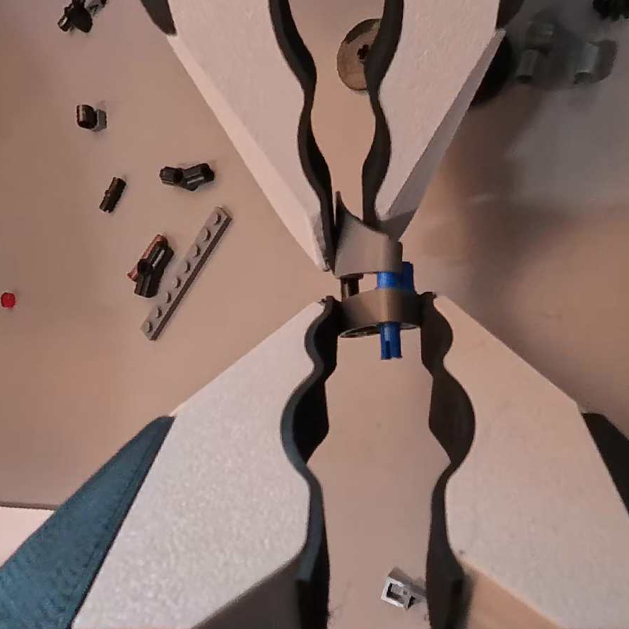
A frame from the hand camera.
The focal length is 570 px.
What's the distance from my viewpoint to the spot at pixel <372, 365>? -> 0.193 m.
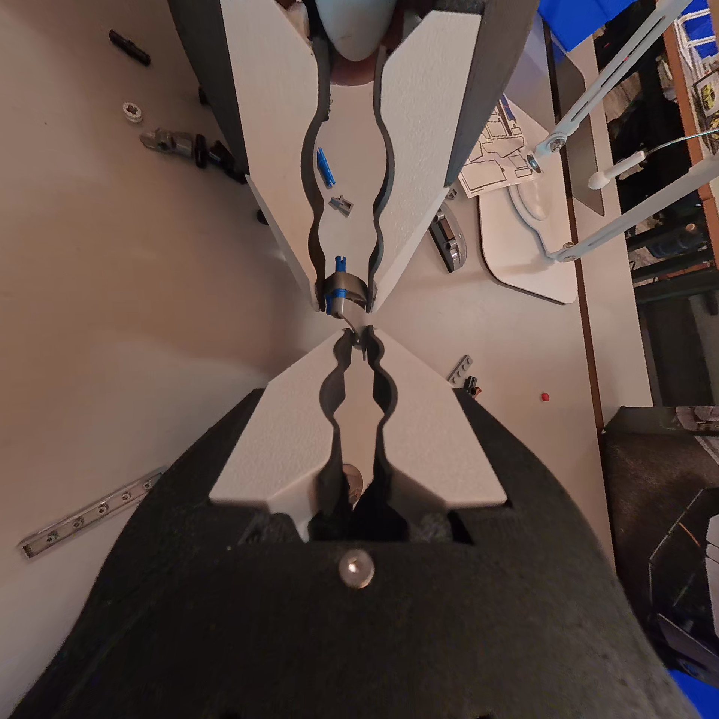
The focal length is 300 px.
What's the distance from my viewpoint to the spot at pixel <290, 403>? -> 0.088 m.
